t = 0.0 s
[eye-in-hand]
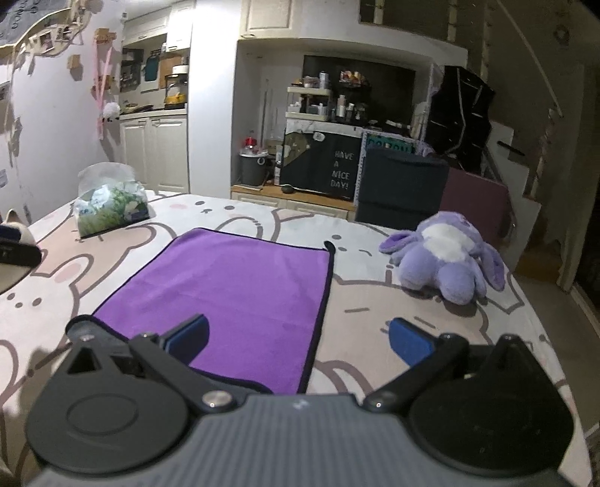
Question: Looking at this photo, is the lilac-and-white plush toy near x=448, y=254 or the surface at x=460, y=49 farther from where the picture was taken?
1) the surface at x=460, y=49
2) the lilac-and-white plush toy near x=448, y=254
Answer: 1

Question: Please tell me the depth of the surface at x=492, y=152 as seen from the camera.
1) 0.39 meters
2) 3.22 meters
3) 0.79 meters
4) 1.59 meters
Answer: 4

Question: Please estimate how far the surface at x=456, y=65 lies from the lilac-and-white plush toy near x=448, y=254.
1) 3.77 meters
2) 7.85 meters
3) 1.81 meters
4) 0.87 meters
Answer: 3

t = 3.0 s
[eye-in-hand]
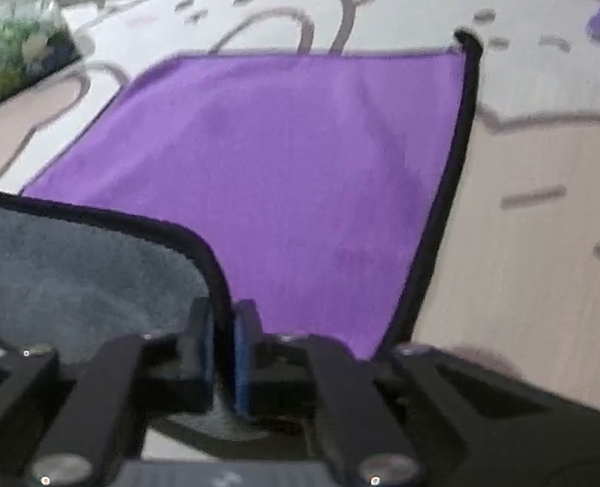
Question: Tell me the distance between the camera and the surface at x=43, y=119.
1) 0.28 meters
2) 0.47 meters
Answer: 2

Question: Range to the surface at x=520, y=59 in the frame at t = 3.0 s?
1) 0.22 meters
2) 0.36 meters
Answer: 2

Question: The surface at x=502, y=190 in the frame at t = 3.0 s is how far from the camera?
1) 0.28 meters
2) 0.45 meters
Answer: 1

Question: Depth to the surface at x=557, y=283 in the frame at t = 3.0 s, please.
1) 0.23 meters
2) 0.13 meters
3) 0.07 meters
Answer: 1

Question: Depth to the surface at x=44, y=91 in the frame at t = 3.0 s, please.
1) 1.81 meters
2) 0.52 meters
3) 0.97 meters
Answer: 2

